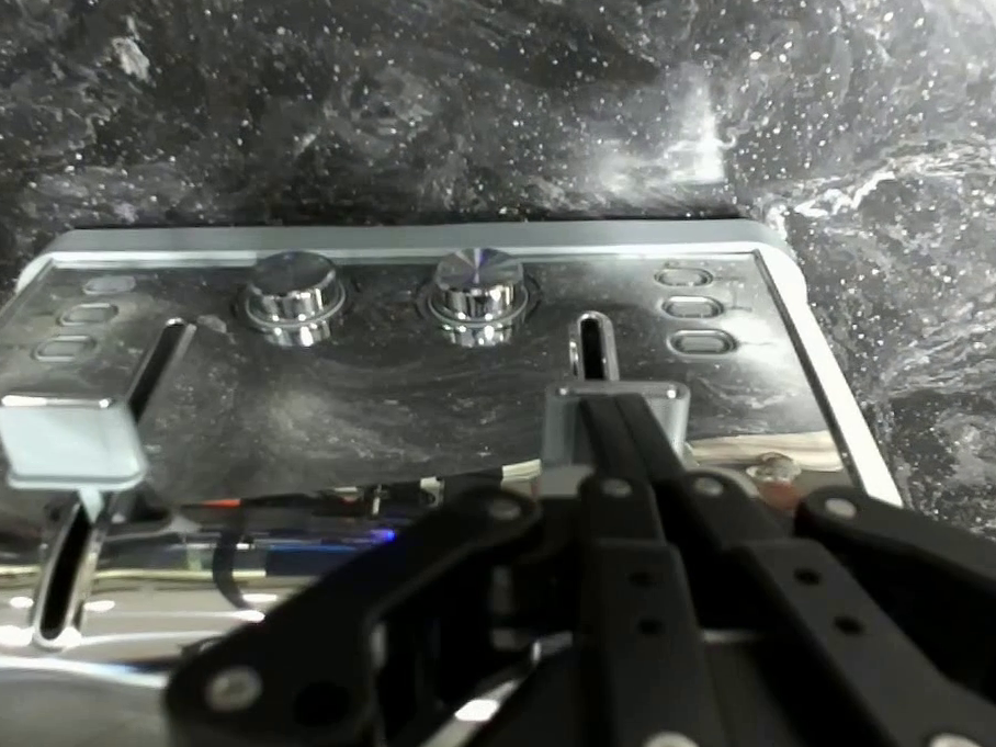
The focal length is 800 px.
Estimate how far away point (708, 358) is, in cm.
22.9
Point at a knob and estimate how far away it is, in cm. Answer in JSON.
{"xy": [480, 289], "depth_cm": 22.9}
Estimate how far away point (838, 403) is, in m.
0.217
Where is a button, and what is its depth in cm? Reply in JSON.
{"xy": [86, 314], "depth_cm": 24.2}
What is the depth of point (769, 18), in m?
0.248
